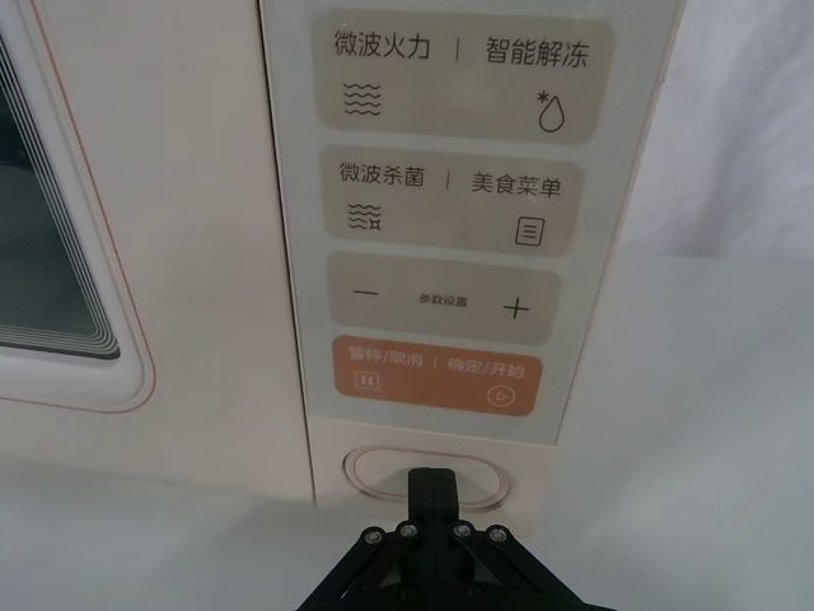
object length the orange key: 5.9cm.
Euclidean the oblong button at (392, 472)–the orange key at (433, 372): 4.9cm.
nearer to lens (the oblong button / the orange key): The orange key.
